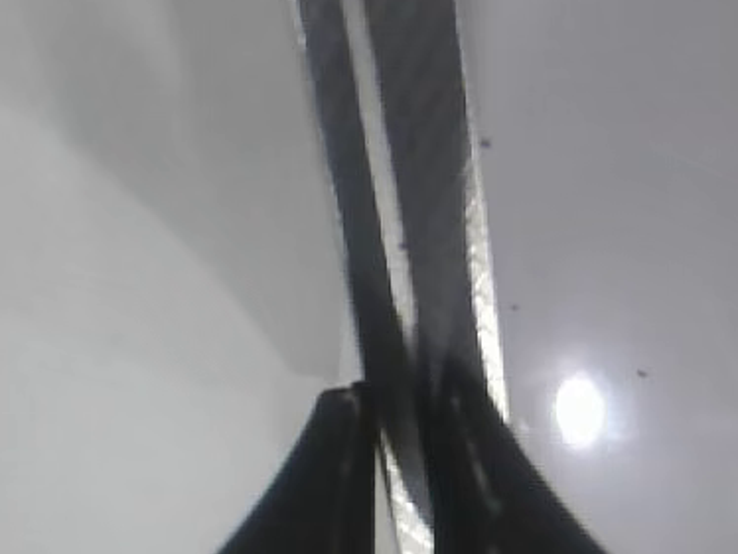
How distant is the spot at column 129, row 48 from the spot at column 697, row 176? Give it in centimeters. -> 7.0
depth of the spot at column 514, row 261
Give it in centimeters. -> 12.0
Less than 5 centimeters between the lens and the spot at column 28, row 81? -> No
